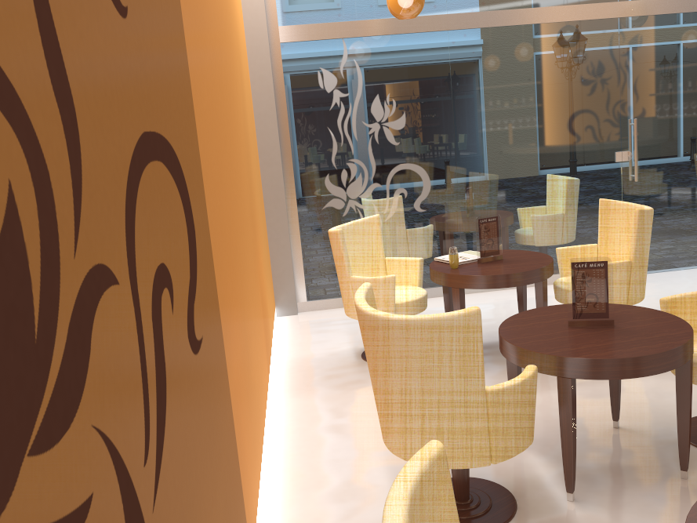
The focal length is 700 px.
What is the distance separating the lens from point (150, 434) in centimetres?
129

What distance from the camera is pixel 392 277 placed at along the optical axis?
478 centimetres

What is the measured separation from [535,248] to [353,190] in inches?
74.7

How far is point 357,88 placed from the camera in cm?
637

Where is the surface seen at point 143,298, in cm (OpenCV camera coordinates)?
(-39, 7, 134)

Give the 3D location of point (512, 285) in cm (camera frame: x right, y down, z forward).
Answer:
(107, 16, 453)

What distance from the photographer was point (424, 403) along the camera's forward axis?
2687 mm

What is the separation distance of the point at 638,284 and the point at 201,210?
3457 millimetres

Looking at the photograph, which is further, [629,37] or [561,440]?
[629,37]

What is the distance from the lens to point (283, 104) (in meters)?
6.33

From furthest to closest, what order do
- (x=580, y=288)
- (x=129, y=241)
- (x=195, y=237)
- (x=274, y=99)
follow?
(x=274, y=99) → (x=580, y=288) → (x=195, y=237) → (x=129, y=241)

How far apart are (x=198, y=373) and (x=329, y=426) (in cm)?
230

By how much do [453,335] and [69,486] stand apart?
1.84m

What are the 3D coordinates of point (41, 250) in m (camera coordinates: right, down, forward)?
(-0.37, -0.01, 0.85)

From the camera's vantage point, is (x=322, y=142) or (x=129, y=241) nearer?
(x=129, y=241)

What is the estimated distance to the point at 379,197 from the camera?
6.57 metres

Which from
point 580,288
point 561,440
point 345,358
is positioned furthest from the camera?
point 345,358

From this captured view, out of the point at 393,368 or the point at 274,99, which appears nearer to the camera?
the point at 393,368

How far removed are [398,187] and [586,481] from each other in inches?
151

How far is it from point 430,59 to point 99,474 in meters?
5.92

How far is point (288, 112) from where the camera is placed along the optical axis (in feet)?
20.9

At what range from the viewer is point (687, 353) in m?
2.96

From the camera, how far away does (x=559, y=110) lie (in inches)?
258
